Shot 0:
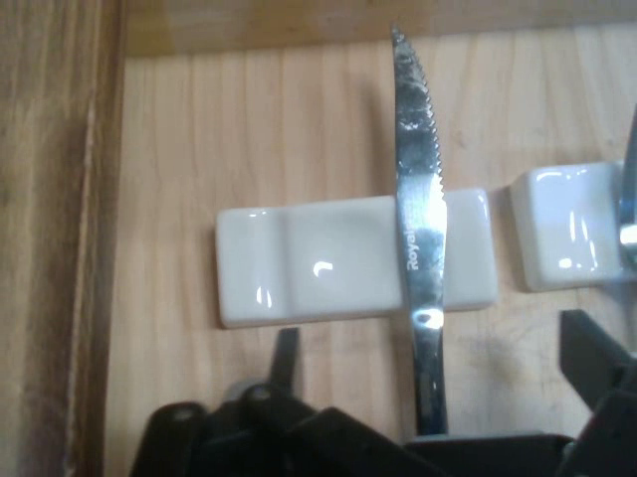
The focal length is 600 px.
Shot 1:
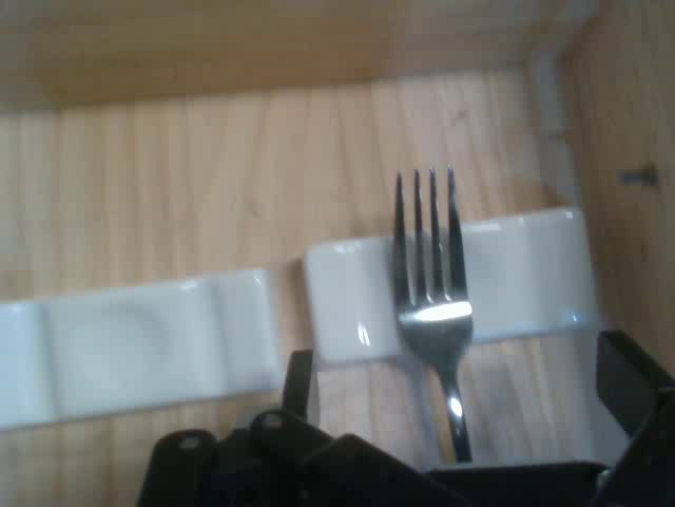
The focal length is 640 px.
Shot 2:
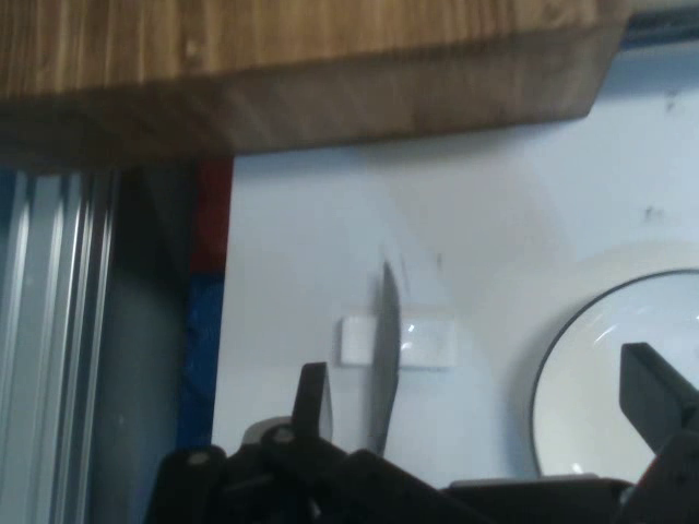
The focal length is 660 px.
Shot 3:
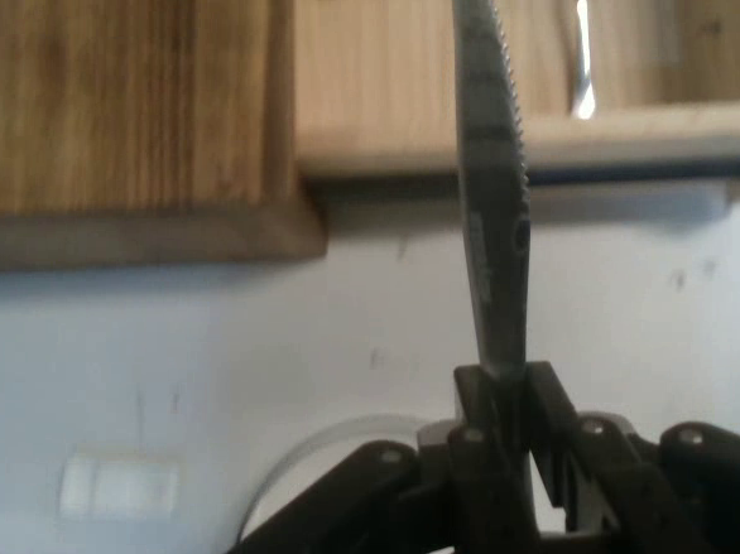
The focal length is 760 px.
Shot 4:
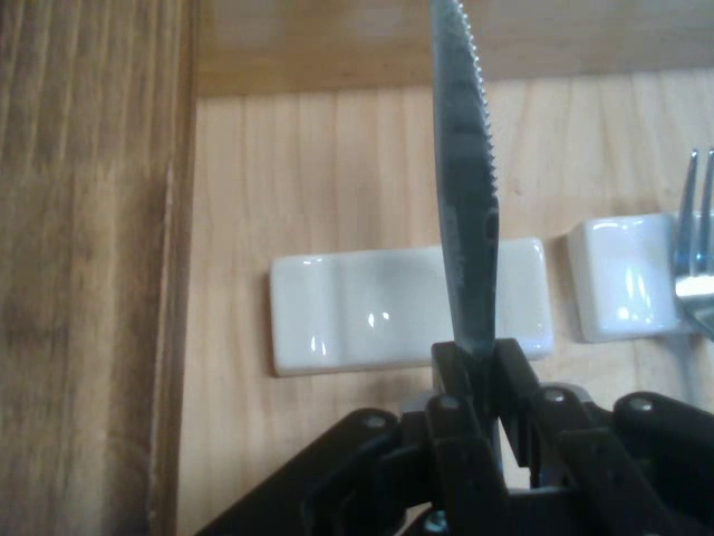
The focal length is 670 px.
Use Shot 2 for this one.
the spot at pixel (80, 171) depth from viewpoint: 475 mm
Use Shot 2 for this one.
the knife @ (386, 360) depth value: 409 mm
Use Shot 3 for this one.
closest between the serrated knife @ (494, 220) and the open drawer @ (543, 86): the serrated knife
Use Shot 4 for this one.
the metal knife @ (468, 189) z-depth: 157 mm
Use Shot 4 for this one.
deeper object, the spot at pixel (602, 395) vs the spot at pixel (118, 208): the spot at pixel (602, 395)
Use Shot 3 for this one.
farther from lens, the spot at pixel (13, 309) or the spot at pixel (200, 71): the spot at pixel (13, 309)
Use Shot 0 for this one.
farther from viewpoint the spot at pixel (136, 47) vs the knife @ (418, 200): the spot at pixel (136, 47)
